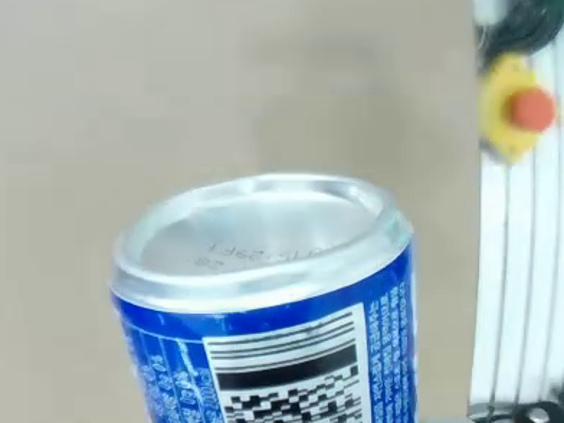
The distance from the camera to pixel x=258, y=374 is 0.080 m.
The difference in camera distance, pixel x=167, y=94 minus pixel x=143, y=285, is 0.269 m.
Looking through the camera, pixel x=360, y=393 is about 0.085 m away.
